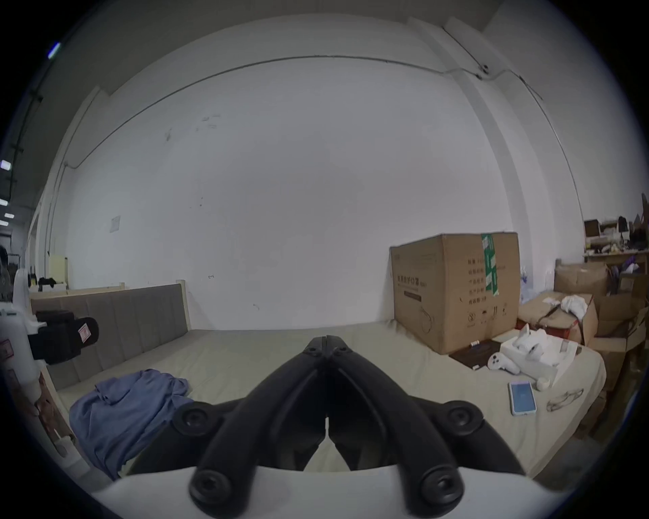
Q: Determine whether point (443, 276) is positioned at a distance of less than 4 ft from the camera. Return a boolean.
A: True
Q: Of point (173, 309) and point (196, 259), which sits deeper in the scene?
A: Point (196, 259)
Q: Report the depth value at point (200, 329).
A: 3.9 ft
Q: Along the viewing direction, how far away is point (205, 129)?
A: 4.2 ft
